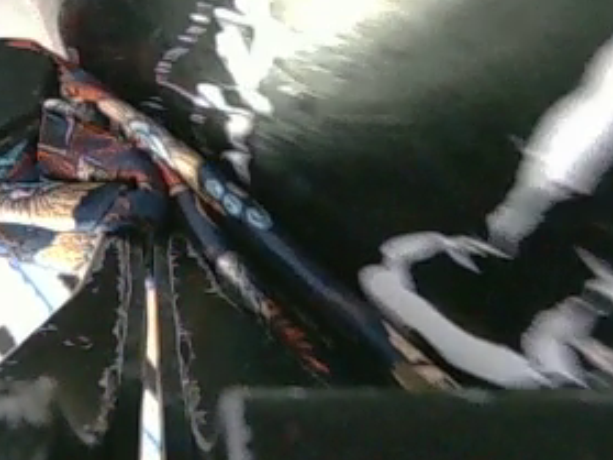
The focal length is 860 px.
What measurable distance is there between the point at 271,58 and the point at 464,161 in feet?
0.08

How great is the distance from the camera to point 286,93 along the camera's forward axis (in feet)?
0.32

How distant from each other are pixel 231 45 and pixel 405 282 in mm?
34

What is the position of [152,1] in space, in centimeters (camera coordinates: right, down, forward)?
(-2.0, -2.9, 10.7)

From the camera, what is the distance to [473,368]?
10.5 cm

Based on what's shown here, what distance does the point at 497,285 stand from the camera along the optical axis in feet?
0.29

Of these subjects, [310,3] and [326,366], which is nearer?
[310,3]

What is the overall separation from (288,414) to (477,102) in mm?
44

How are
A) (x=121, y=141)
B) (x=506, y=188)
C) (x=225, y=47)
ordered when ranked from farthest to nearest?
1. (x=121, y=141)
2. (x=225, y=47)
3. (x=506, y=188)

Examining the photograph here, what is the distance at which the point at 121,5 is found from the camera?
0.12 meters

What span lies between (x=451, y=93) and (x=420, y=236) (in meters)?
0.02

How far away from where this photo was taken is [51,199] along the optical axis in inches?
5.09

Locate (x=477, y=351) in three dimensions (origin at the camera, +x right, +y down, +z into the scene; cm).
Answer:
(1.8, 1.3, 10.1)

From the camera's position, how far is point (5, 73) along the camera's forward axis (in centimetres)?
14.2

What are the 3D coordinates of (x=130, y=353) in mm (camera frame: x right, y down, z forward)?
(-18, 13, 90)

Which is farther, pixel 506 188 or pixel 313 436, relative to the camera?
pixel 506 188

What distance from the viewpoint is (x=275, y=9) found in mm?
87

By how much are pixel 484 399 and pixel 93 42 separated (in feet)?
0.37

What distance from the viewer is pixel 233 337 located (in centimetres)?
9.5

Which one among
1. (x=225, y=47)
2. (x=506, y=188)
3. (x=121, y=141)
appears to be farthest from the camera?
(x=121, y=141)

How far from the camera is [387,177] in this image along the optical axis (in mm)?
91

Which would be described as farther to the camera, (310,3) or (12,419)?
(310,3)

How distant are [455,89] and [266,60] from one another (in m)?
0.03
